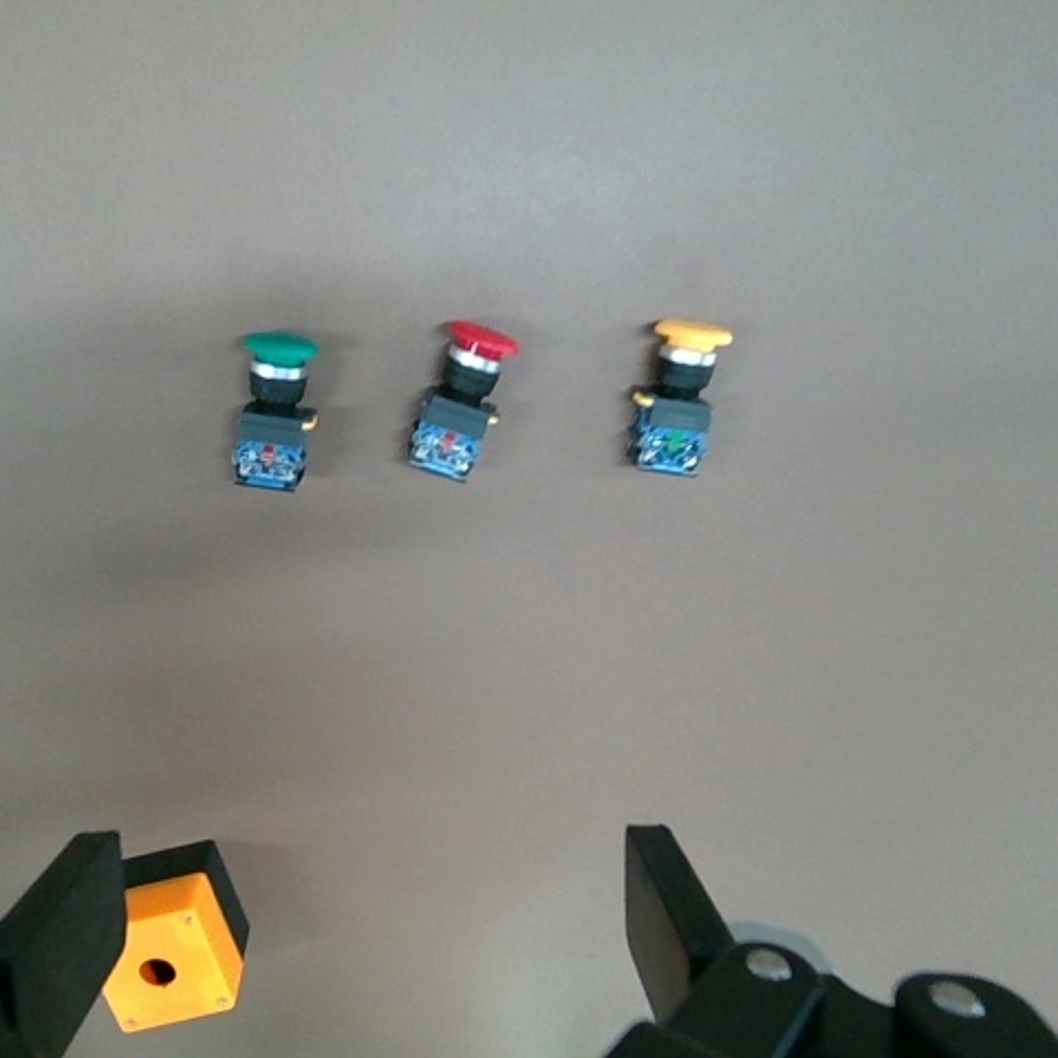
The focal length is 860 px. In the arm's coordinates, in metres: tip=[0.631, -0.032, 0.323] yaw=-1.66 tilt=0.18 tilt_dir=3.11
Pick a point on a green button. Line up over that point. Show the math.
Green button: pixel (276, 404)
Going straight down, the gripper lands at: (398, 467)
Gap right in the image: about -0.062 m
Gap up in the image: about 0.040 m
Image right, in the arm's axes = (cos(yaw), sin(yaw)) = (cos(-1.66), sin(-1.66)) = (-0.089, -0.996)
Image up, in the arm's axes = (-sin(yaw), cos(yaw)) = (0.996, -0.089)
Move = gap right * image right + gap up * image up = -0.062 * (-0.089, -0.996) + 0.040 * (0.996, -0.089) = (0.045, 0.058) m
Goal = tip + move = (0.631, -0.032) + (0.045, 0.058) = (0.676, 0.026) m
Distance to move = sqrt(0.045^2 + 0.058^2) = 0.073 m
Lined up already (within 0.02 m)? 0.073 >= 0.02, so no
